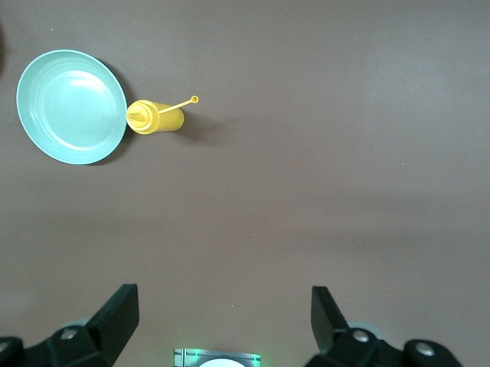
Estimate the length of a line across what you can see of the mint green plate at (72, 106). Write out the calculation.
Real size ~ 19.9 cm
Opposite edges: (71, 50), (71, 164)
Size in pixels = 164 - 50 = 114 px
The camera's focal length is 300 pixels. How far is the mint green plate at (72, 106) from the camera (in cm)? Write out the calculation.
Depth = focal length * real size / size in pixels = 300 * 19.9 / 114 = 52.4 cm
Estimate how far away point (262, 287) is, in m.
0.625
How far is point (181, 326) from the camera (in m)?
0.653
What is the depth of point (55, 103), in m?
0.538
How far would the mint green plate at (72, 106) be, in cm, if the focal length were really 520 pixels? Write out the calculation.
Depth = focal length * real size / size in pixels = 520 * 19.9 / 114 = 90.8 cm
